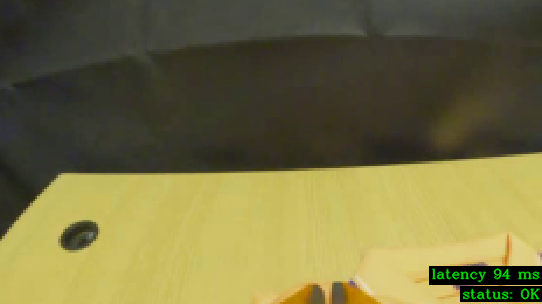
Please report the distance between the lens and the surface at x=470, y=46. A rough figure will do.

12 inches

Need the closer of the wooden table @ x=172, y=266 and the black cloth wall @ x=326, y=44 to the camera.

the wooden table

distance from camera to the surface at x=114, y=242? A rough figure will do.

11 inches

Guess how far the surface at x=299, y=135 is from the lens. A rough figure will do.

17 inches

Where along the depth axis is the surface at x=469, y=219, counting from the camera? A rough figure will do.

10 inches

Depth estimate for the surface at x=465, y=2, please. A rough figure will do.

11 inches

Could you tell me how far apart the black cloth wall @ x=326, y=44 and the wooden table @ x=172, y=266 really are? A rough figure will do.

13 inches

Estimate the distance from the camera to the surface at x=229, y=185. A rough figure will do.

14 inches

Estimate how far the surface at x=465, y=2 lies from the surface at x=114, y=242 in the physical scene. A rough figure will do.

21 inches

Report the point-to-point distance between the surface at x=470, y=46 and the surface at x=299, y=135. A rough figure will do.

11 inches

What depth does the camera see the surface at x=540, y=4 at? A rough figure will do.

10 inches

